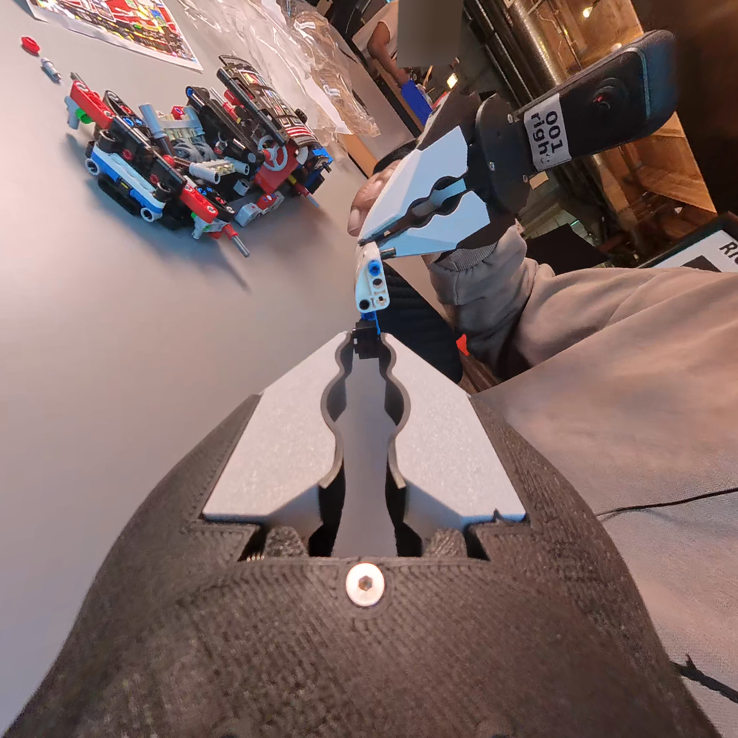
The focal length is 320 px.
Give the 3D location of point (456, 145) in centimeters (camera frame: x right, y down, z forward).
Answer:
(5.4, -13.9, 19.6)

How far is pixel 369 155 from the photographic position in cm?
58.1

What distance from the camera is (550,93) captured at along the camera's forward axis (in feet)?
0.653

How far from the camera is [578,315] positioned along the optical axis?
13.53 inches

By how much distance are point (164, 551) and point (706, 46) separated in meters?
4.797

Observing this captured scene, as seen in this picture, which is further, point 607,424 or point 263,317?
point 607,424

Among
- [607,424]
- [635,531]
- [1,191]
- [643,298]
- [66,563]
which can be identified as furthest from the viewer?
[643,298]

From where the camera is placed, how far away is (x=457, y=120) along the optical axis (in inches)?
7.68

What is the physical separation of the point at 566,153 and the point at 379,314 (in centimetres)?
18.6

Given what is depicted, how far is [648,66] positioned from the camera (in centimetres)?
15.5

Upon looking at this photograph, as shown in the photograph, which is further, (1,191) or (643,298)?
(643,298)

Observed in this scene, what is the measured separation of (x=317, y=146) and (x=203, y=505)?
1.093 feet

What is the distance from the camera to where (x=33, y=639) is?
9.1cm

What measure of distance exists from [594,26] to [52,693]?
6.902 metres

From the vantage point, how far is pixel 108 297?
0.500 feet

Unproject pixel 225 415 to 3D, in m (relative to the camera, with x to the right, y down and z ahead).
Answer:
(-0.075, 0.024, 0.167)

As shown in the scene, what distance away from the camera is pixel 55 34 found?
0.683ft
